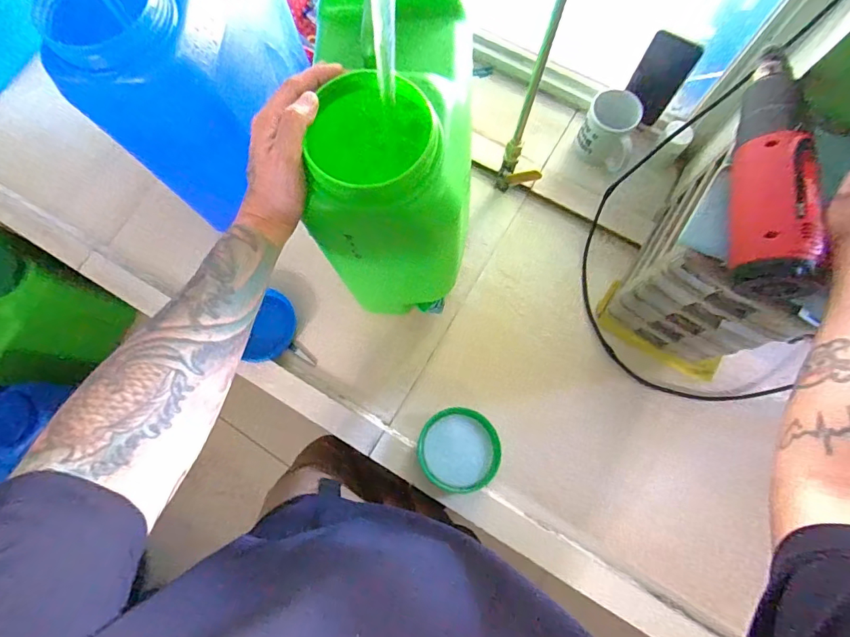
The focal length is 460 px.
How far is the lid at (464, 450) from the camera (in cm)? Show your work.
Opposite edges: (458, 407), (458, 494)
Real span ≈ 13.7 cm
Span in the image = 494 − 407 = 87 px
Depth = focal length × real span / span in the image = 460 × 13.7 / 87 = 72.4 cm
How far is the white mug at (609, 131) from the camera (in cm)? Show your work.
Opposite edges: (627, 90), (593, 165)
Real span ≈ 13.9 cm
Span in the image = √((627 − 593)² + (165 − 90)²) = 82 px
Depth = focal length × real span / span in the image = 460 × 13.9 / 82 = 78.0 cm
